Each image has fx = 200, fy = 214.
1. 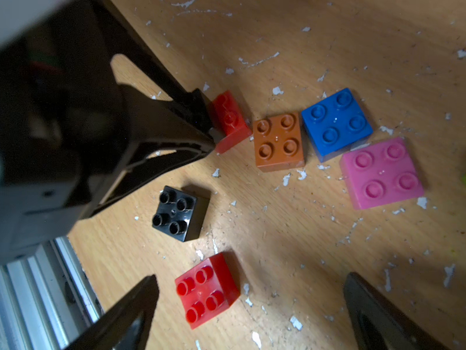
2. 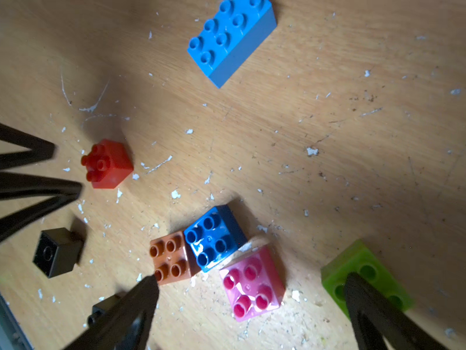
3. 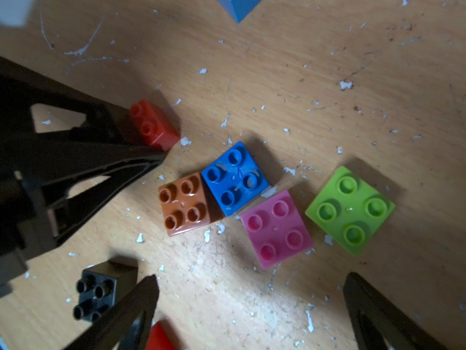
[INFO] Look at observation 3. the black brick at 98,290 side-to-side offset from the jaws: 10.1 cm to the left
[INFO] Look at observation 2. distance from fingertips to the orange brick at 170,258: 7.5 cm
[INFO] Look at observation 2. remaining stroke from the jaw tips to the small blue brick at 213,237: 3.9 cm
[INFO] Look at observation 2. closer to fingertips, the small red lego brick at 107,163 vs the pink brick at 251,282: the pink brick
